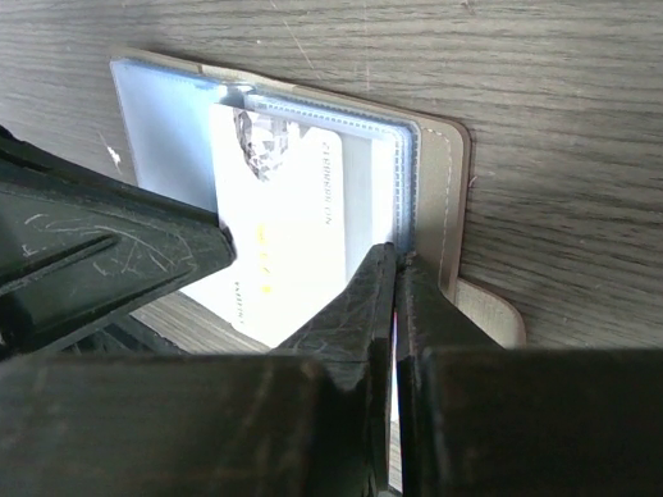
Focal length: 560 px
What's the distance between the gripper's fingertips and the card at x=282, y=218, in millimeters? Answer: 43
